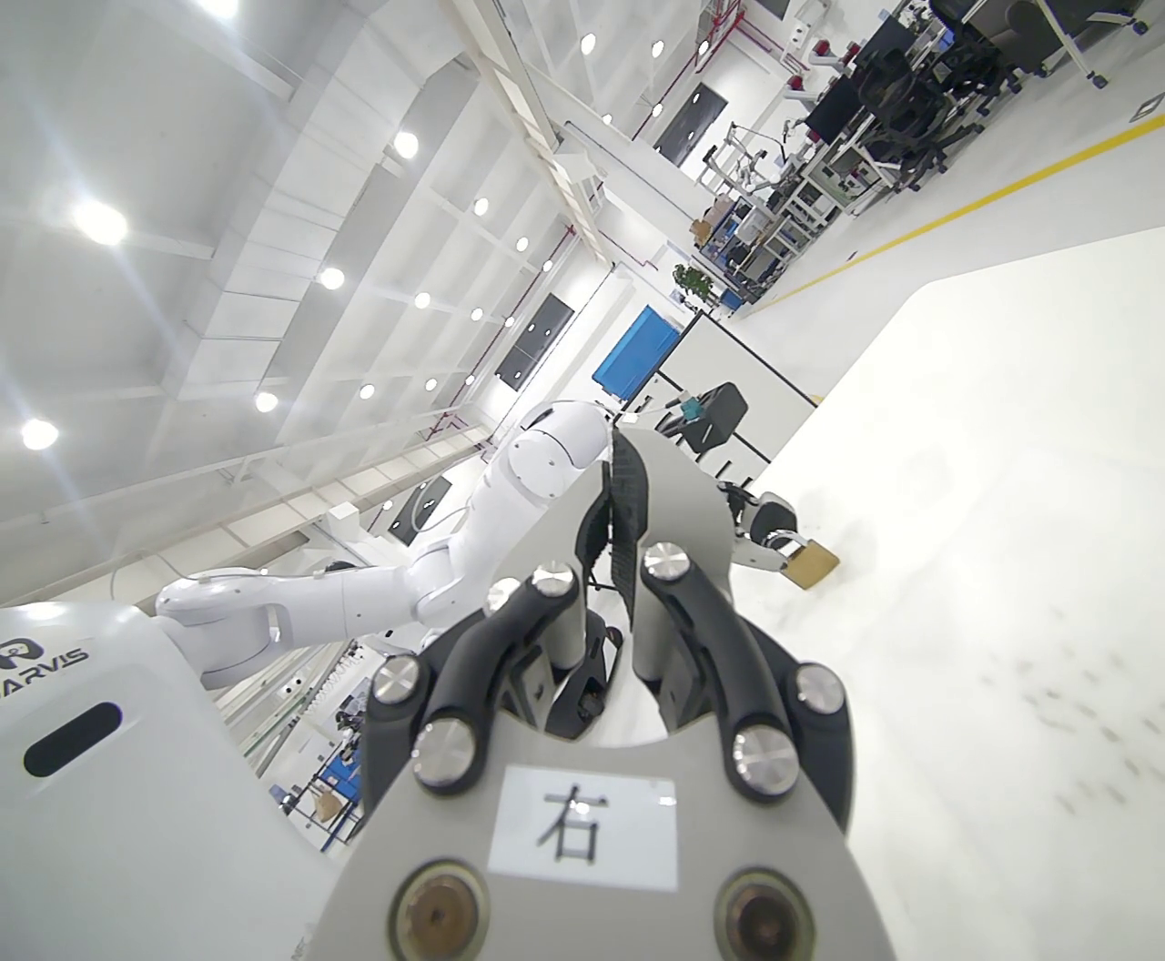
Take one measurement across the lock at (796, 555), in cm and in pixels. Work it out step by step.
Real size ≈ 6.2 cm
Edge pixels: (768, 534), (824, 576)
Size in the image = sqrt((824 - 768)^2 + (576 - 534)^2) = 70 px
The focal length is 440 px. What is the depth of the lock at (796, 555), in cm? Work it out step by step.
Depth = focal length * real size / size in the image = 440 * 6.2 / 70 = 39.0 cm
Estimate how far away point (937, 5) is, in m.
2.69
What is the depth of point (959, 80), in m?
3.19
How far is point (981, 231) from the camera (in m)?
2.06
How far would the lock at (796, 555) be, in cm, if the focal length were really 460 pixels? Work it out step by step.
Depth = focal length * real size / size in the image = 460 * 6.2 / 70 = 40.7 cm
